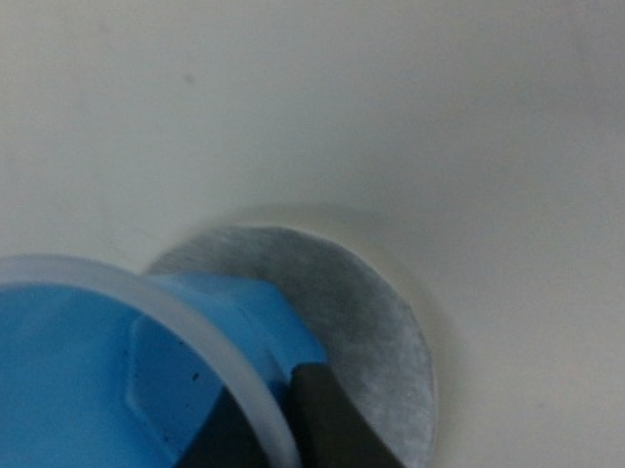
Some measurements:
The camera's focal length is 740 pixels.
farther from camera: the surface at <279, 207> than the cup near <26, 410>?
Yes.

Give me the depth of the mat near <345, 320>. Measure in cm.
18.1 cm.

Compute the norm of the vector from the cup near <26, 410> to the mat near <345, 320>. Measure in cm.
7.6 cm.

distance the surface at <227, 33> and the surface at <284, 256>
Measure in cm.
6.3 cm.

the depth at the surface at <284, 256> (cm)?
18.4 cm.

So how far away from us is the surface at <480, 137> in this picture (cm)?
18.5 cm.

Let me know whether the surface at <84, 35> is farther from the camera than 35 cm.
No.

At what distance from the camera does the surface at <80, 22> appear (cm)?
20.2 cm.

